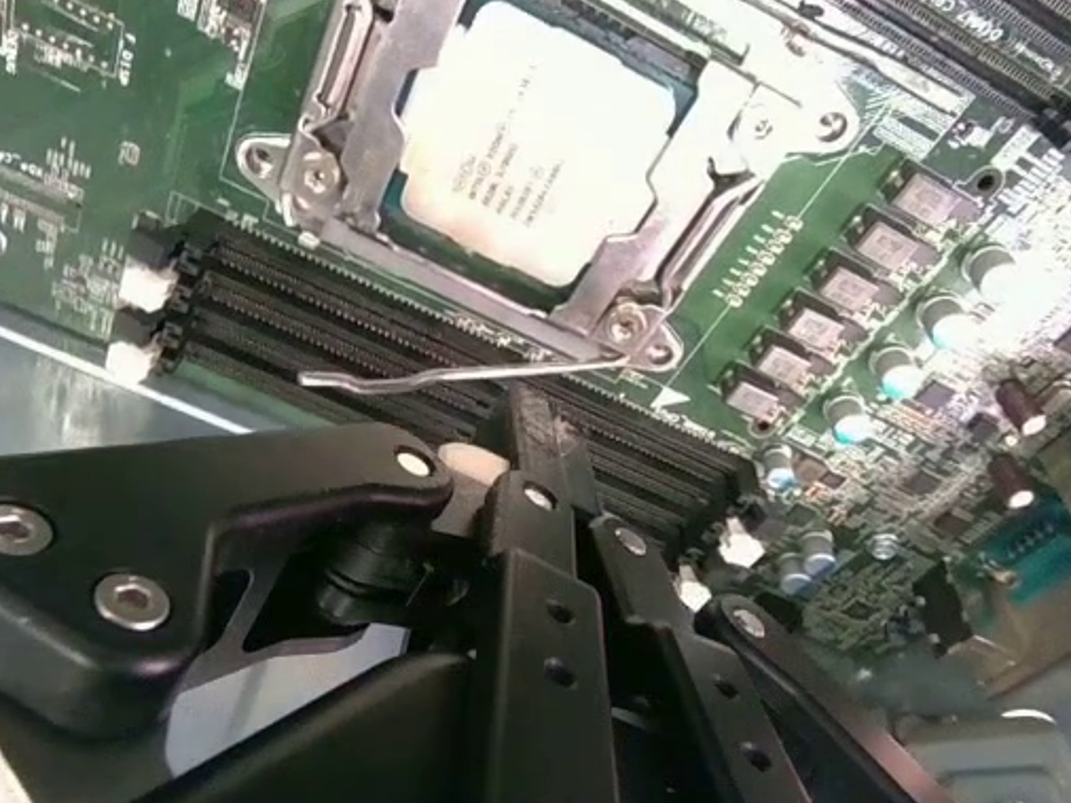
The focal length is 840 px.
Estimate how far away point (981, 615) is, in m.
0.21
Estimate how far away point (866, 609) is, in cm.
23.9
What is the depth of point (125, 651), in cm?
6.5
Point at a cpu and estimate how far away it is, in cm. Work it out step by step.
Position in the image: (528, 159)
Edge pixels: (415, 90), (646, 206)
Size in pixels = √((646 − 415)² + (206 − 90)²) = 258 px
Real size ≈ 4.9 cm
Depth = focal length × real size / size in pixels = 840 × 4.9 / 258 = 16.0 cm
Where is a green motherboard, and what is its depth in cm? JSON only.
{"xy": [53, 151], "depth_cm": 17.5}
